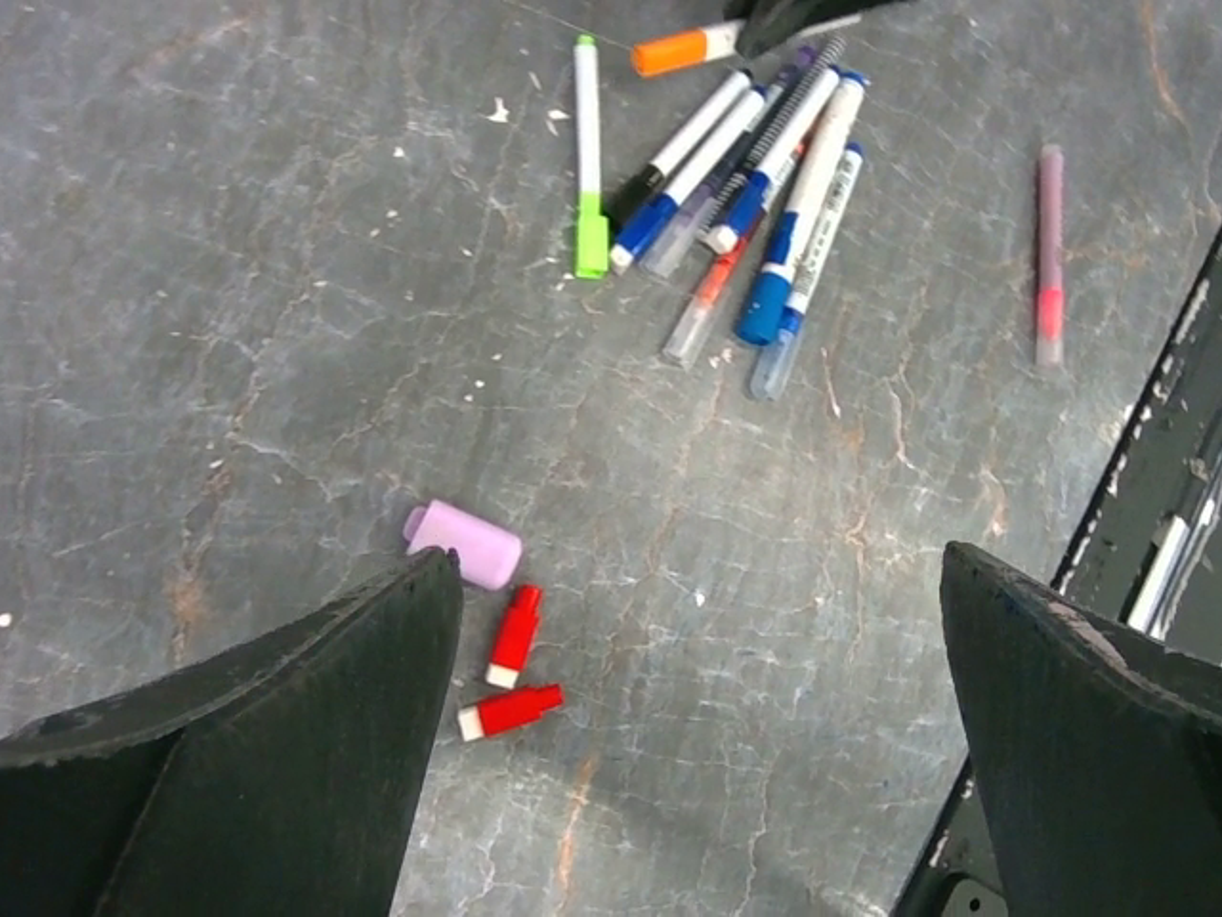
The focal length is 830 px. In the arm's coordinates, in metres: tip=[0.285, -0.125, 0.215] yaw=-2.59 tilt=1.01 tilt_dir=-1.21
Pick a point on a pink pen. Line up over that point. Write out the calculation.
Pink pen: at (1051, 163)
Spot straight below the gripper: (564, 553)
Offset right in the picture ~ 0.255 m
Offset up in the picture ~ 0.203 m
Picture right, in the arm's axes = (cos(yaw), sin(yaw)) = (cos(-2.59), sin(-2.59)) = (-0.852, -0.524)
Picture up, in the arm's axes = (-sin(yaw), cos(yaw)) = (0.524, -0.852)
Move = offset right * picture right + offset up * picture up = 0.255 * (-0.852, -0.524) + 0.203 * (0.524, -0.852) = (-0.111, -0.307) m
Goal = tip + move = (0.285, -0.125) + (-0.111, -0.307) = (0.174, -0.432) m
Distance to move = sqrt((-0.111)**2 + (-0.307)**2) = 0.326 m
Lined up to begin with (within 0.02 m)? 0.326 >= 0.02, so no
